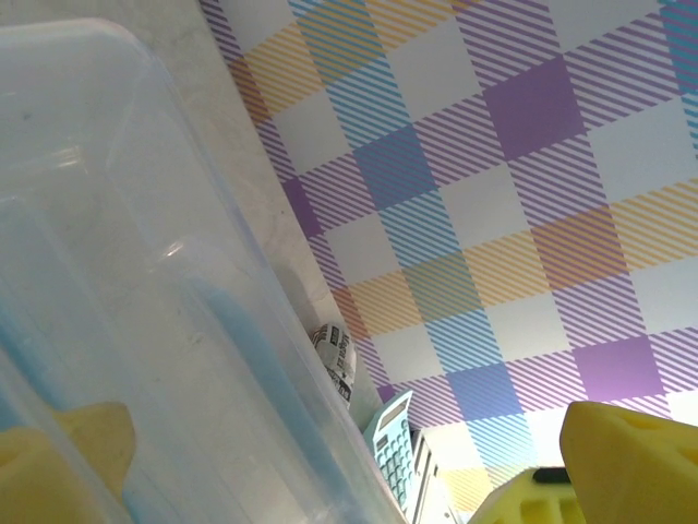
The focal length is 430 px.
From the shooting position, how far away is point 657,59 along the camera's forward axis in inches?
17.03

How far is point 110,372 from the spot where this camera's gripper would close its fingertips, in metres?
0.243

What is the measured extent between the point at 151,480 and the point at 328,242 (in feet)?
1.321

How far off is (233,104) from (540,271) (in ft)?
1.402

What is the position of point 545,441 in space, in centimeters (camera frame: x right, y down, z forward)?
(29.8, 26.1, 62.3)

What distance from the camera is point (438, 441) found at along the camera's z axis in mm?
686

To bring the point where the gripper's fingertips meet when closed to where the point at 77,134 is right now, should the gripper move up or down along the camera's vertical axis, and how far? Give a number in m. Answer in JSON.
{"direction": "up", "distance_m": 0.128}

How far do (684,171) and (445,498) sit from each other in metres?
0.575

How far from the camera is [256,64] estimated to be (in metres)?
0.576

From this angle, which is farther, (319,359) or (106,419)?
(319,359)

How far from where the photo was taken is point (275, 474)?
1.244 feet

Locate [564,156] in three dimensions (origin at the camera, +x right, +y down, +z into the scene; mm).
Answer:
(255, -123, 490)

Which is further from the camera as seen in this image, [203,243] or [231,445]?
[203,243]

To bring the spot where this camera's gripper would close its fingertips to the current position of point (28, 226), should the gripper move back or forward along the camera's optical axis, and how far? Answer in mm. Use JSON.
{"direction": "forward", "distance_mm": 168}

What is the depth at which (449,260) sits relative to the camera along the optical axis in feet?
1.894

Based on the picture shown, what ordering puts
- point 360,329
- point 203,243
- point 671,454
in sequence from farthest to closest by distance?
point 360,329
point 203,243
point 671,454

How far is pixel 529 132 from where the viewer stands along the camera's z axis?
0.494 meters

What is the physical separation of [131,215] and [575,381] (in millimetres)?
573

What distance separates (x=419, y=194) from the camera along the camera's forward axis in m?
0.561

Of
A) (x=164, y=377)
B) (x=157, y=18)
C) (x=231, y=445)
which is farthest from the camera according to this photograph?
(x=157, y=18)

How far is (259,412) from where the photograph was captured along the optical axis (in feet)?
1.257

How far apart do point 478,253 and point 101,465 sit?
53.2 centimetres

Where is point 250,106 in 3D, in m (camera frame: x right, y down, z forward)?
(-0.130, -0.220, 0.598)

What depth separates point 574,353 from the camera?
563 mm

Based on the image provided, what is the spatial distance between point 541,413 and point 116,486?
0.639m

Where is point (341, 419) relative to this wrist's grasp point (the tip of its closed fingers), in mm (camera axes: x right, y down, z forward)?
(-2, 128, 353)

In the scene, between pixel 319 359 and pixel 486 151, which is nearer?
pixel 319 359
